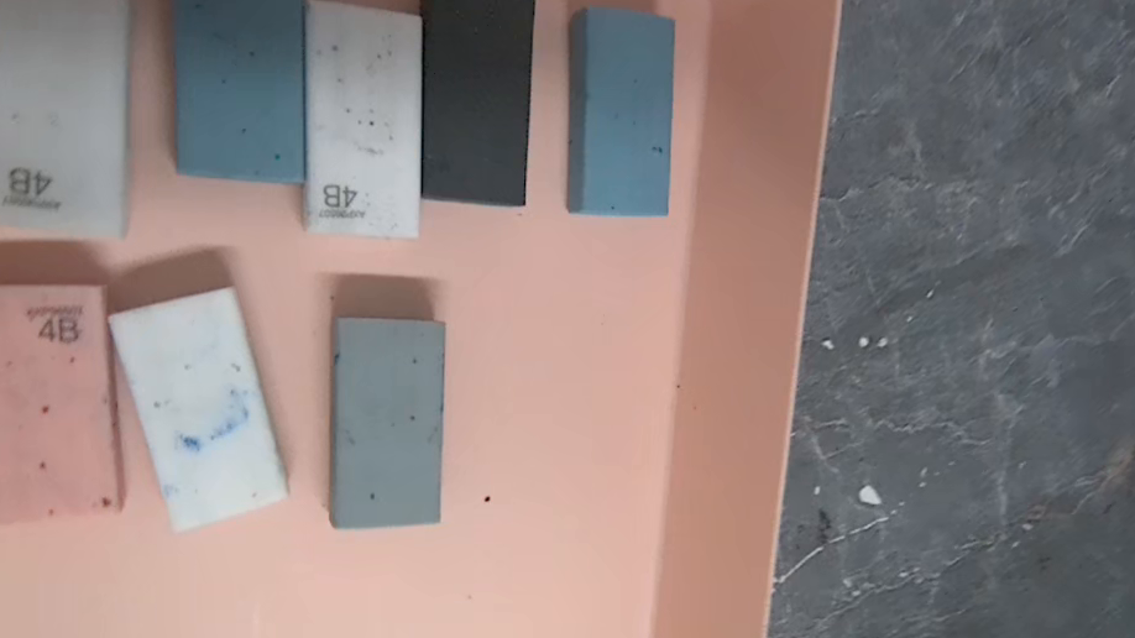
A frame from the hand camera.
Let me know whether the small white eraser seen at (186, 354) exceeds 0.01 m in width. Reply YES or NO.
YES
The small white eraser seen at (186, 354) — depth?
0.171 m
